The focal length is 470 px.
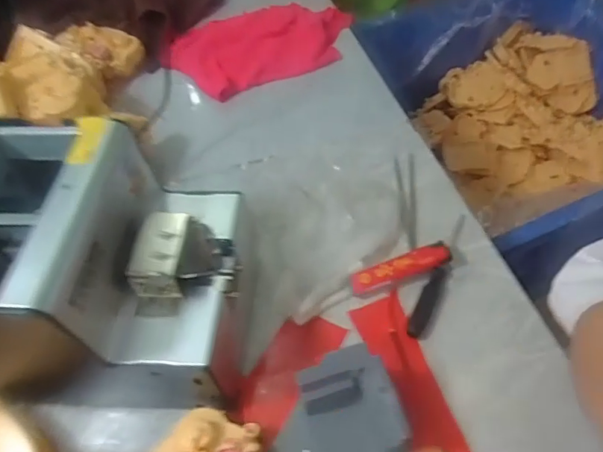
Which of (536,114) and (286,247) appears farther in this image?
(536,114)

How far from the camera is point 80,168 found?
0.260 metres

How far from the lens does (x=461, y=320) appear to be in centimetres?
34.2

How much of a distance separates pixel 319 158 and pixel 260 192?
0.070 m

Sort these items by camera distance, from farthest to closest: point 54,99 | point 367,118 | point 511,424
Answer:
point 367,118
point 54,99
point 511,424

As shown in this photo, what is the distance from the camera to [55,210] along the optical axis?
0.249m

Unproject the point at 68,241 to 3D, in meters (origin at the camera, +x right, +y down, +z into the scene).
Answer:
(-0.118, 0.008, 0.244)

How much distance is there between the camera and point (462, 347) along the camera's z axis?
0.328 m

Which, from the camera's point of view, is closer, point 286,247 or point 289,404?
point 289,404

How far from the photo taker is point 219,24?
0.561m

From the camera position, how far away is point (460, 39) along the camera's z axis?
2.382 ft

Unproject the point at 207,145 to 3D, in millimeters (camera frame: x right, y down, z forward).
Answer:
(-93, -81, 476)

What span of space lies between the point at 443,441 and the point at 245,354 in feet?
0.495

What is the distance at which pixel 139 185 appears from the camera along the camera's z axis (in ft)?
0.981

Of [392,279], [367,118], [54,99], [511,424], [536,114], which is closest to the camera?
[511,424]

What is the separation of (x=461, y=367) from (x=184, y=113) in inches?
14.41

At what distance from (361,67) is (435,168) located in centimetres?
18.9

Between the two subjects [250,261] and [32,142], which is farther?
[250,261]

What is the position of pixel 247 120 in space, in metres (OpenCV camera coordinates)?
(-0.056, -0.111, 0.497)

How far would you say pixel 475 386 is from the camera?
1.018 feet

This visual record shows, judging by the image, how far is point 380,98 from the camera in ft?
1.688

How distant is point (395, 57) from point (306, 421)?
0.593m

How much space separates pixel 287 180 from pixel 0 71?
26.9 centimetres
